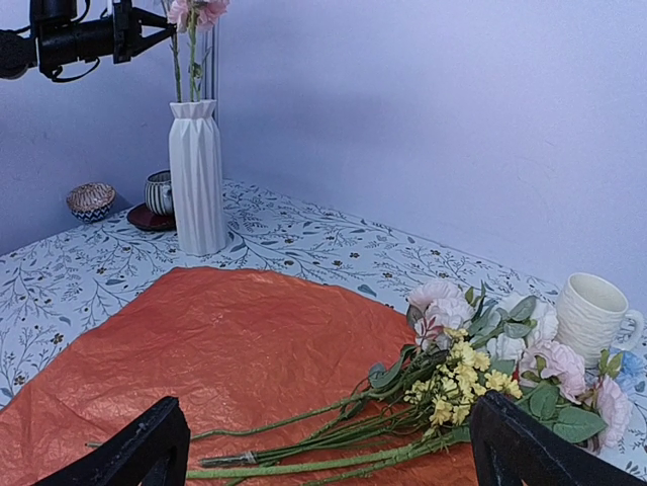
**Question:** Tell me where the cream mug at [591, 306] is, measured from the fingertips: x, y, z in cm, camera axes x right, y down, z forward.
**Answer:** (29.5, 2.0, 20.4)

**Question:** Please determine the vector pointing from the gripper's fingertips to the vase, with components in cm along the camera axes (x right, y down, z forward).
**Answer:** (-18.6, -20.0, 35.6)

